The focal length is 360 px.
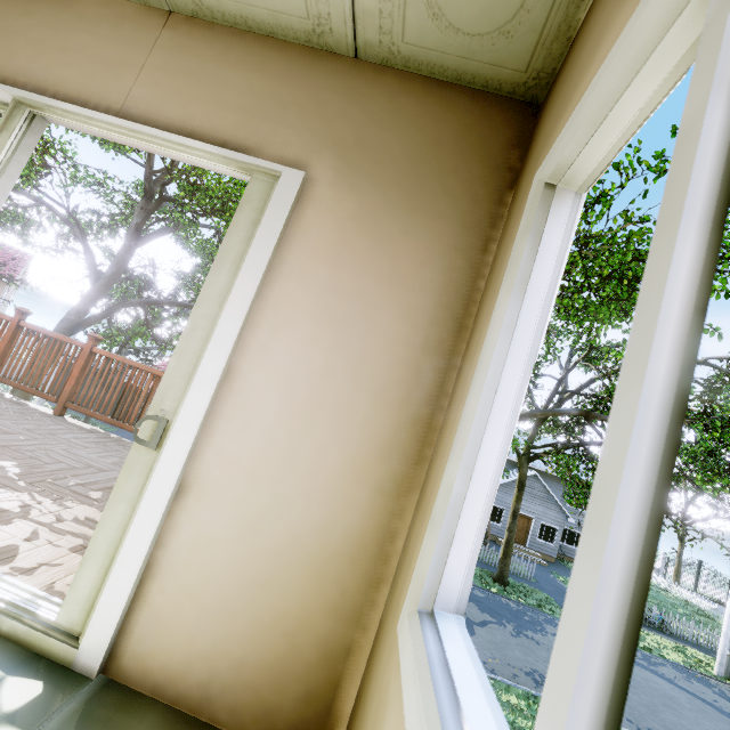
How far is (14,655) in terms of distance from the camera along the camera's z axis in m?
1.29

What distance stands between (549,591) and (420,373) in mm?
23660

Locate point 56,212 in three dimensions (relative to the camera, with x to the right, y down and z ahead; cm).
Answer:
(-1074, -530, 1270)

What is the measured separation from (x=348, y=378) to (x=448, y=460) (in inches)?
23.5

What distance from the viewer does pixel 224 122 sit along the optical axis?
5.67 ft

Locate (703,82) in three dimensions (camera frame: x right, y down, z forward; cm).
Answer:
(46, -38, 49)

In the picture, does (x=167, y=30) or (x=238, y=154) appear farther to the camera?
(x=167, y=30)

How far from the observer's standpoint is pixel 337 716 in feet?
4.21

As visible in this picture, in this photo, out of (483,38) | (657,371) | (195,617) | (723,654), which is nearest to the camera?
(657,371)

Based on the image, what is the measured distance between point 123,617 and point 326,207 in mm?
1826

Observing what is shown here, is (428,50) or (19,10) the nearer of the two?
(428,50)

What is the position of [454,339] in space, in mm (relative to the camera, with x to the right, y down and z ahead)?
(368, -105, 1500)

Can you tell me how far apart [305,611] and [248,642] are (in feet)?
0.76

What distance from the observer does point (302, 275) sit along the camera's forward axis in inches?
62.1

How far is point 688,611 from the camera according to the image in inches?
1046

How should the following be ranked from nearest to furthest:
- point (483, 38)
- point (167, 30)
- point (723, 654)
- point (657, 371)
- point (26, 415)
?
point (657, 371), point (483, 38), point (167, 30), point (26, 415), point (723, 654)

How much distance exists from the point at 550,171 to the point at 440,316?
0.63 metres

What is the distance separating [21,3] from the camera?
6.25 ft

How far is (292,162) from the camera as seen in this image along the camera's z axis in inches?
65.9

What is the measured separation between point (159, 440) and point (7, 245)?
4827cm

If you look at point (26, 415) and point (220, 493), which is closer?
point (220, 493)

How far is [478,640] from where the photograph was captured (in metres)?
11.5

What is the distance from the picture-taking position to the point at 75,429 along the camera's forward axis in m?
4.26
